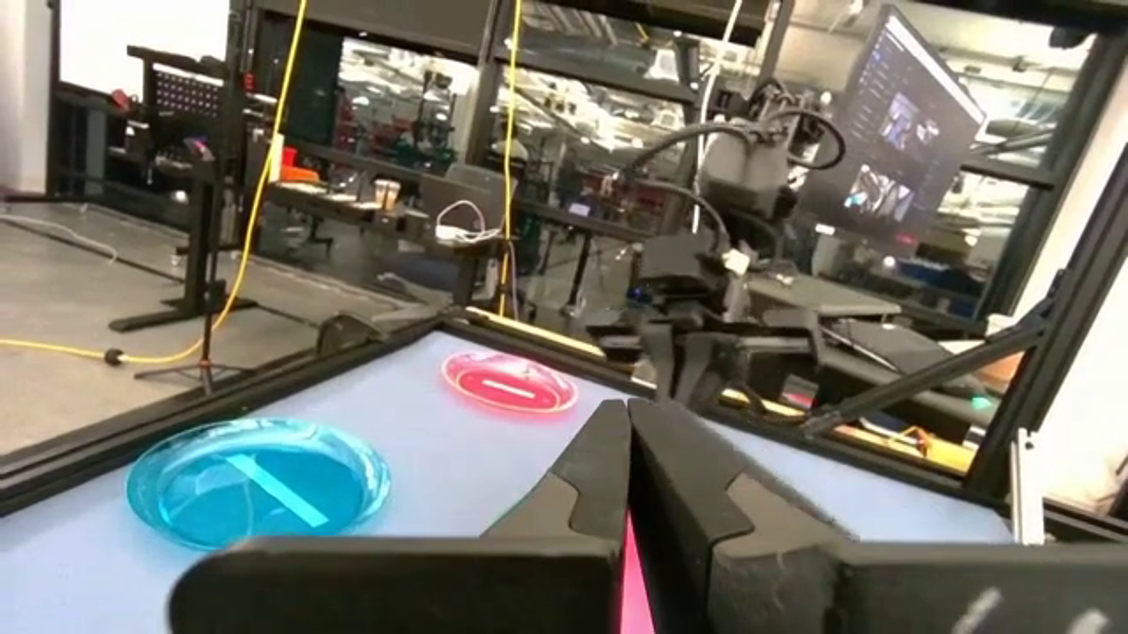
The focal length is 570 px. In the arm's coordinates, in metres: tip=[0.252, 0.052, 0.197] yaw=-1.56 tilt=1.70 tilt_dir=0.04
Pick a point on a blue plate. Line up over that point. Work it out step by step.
Blue plate: at (259, 476)
Spot straight below the gripper: below the image
Gap right in the image: about -0.182 m
Gap up in the image: about 0.266 m
Image right, in the arm's axes = (cos(yaw), sin(yaw)) = (cos(-1.56), sin(-1.56)) = (0.011, -1.000)
Image up, in the arm's axes = (-sin(yaw), cos(yaw)) = (1.000, 0.011)
Move = gap right * image right + gap up * image up = -0.182 * (0.011, -1.000) + 0.266 * (1.000, 0.011) = (0.264, 0.185) m
Goal = tip + move = (0.252, 0.052) + (0.264, 0.185) = (0.516, 0.237) m
Distance to move = sqrt(0.264^2 + 0.185^2) = 0.322 m
Lined up before moving (within 0.02 m)? 0.322 >= 0.02, so no
